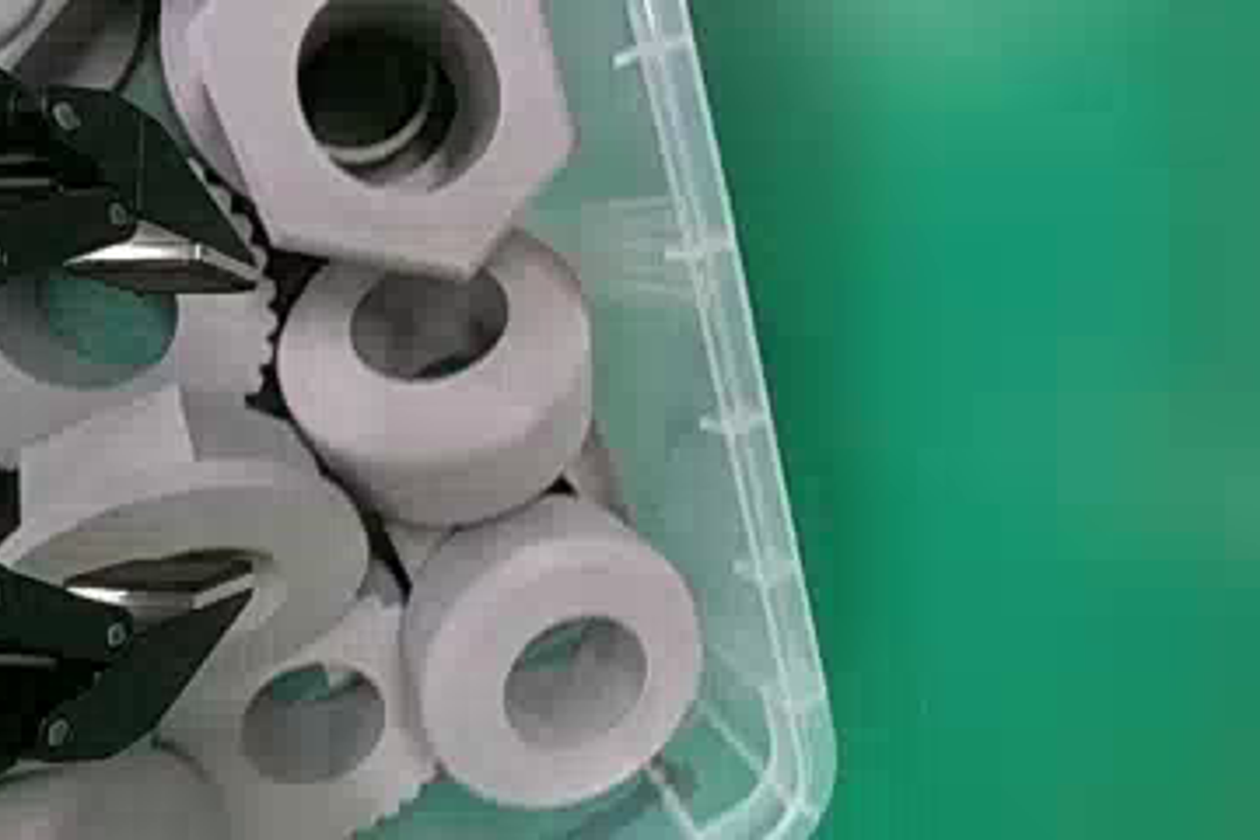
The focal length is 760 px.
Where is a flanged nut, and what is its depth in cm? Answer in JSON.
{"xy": [400, 155], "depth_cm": 24.1}
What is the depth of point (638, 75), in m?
0.17
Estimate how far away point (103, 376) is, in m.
0.24
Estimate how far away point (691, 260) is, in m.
0.19
